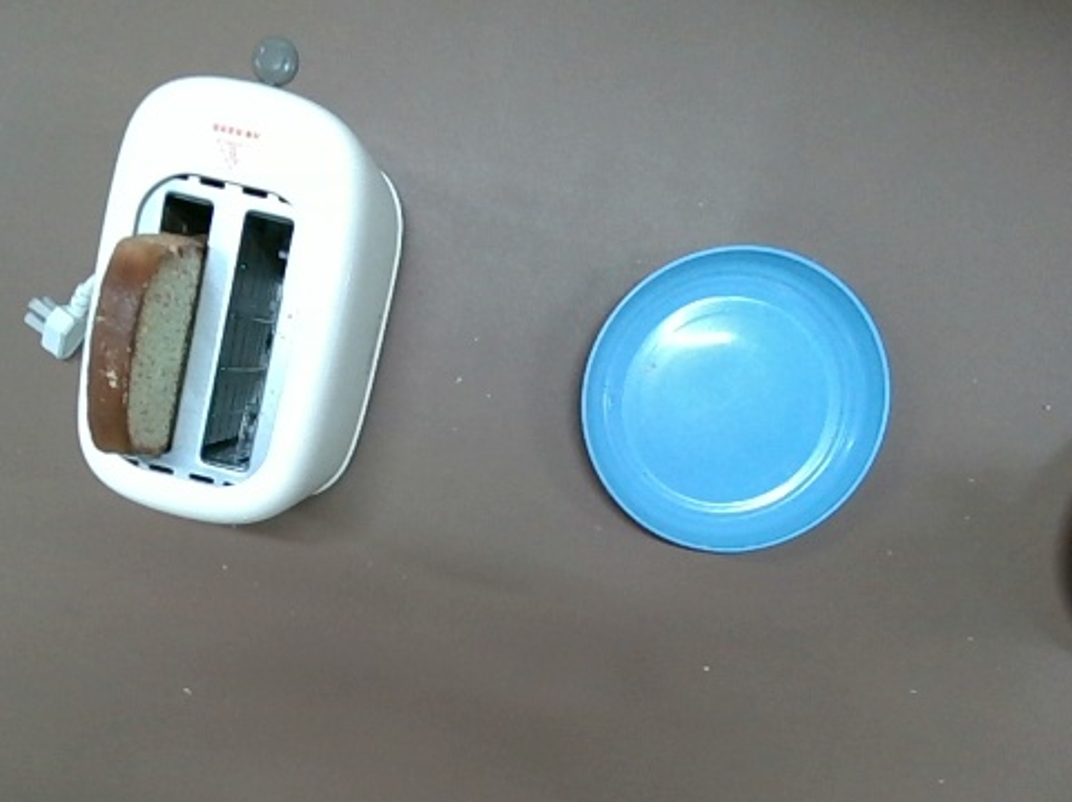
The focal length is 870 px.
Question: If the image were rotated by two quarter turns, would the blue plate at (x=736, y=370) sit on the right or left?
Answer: left

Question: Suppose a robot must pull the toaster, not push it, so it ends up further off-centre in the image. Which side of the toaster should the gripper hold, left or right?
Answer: left

